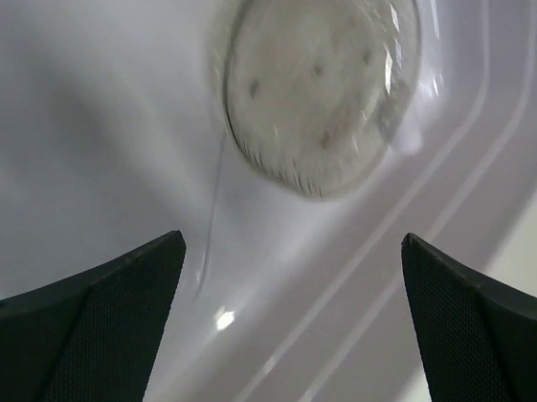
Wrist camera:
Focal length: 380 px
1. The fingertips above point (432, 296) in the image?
Yes
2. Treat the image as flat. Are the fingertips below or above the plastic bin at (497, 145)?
Below
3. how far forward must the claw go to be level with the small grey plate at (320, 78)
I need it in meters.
0.116 meters
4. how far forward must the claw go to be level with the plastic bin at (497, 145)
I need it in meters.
0.128 meters
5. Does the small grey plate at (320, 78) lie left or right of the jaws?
Right
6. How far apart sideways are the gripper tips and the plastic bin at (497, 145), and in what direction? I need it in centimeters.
15.0 centimeters right
